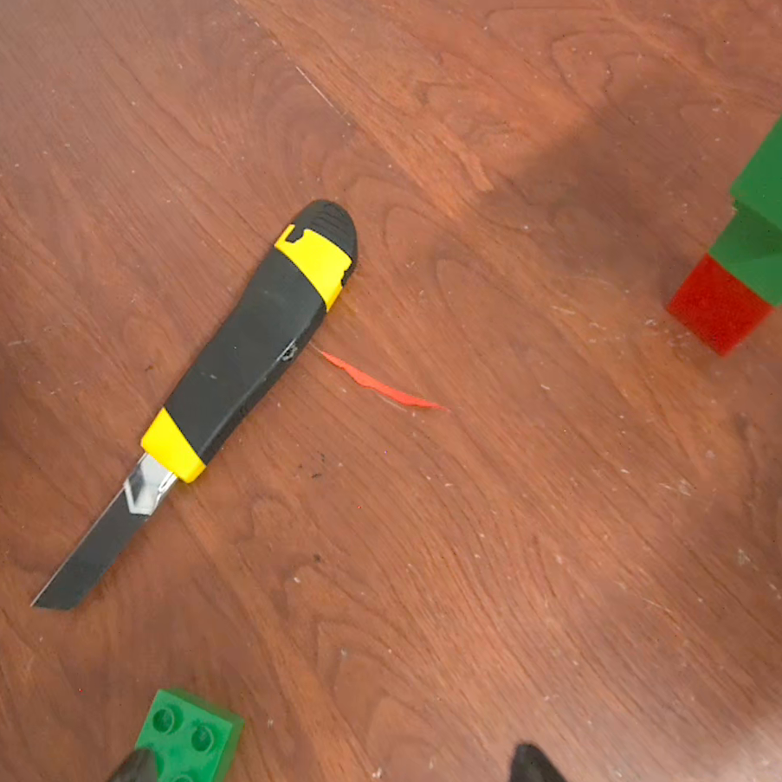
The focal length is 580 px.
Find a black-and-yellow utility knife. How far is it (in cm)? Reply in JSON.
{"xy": [261, 337], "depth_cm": 26.2}
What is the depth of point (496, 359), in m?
0.264
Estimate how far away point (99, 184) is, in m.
0.322
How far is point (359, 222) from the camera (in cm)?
29.5
